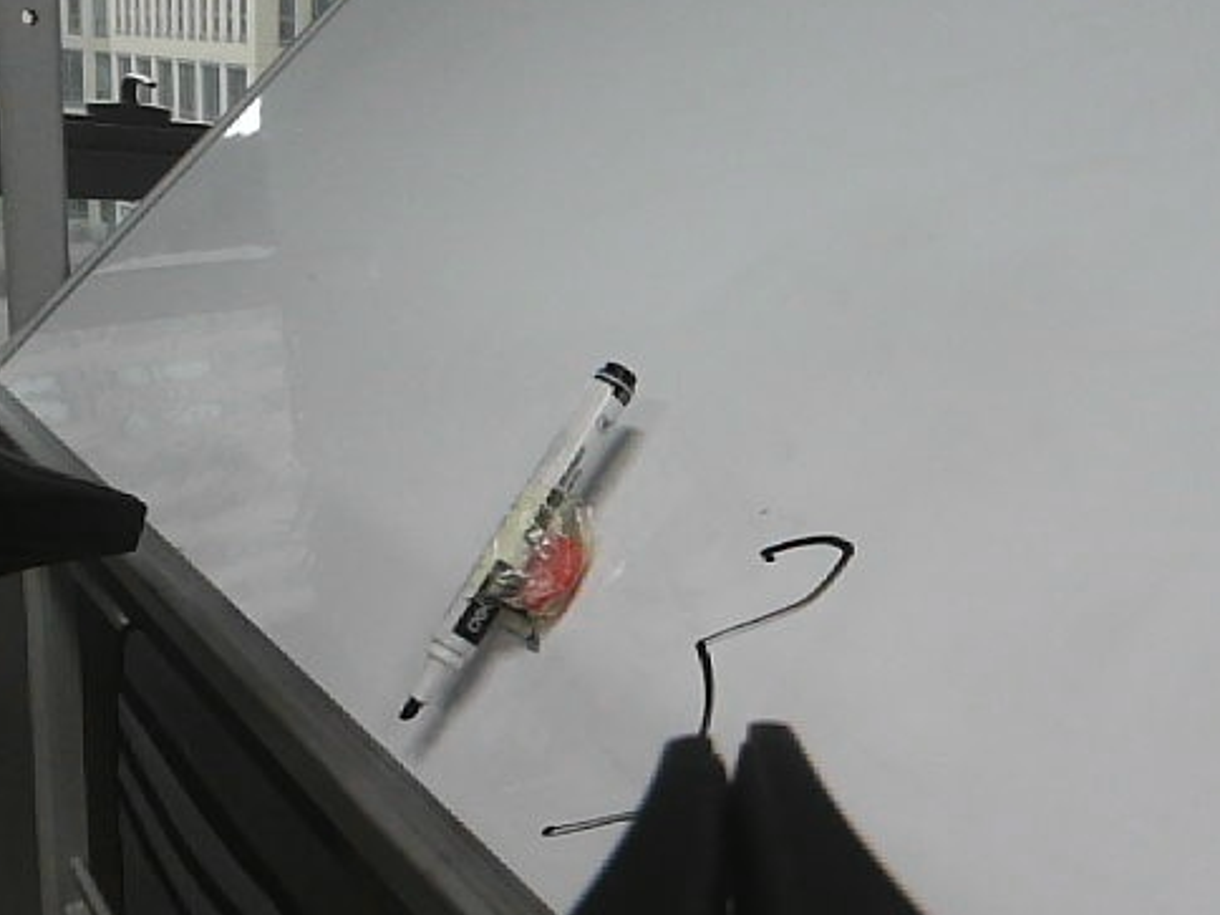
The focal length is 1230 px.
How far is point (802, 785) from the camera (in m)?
0.101
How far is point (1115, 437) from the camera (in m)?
0.340
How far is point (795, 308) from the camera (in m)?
0.443
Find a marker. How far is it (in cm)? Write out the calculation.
Position in the image: (560, 472)
Edge pixels: (408, 719), (624, 366)
Size in pixels = sqrt((624 - 408)**2 + (719 - 366)**2) = 414 px
Actual size ~ 13.8 cm
Depth = focal length * actual size / size in pixels = 1230 * 13.8 / 414 = 41.0 cm
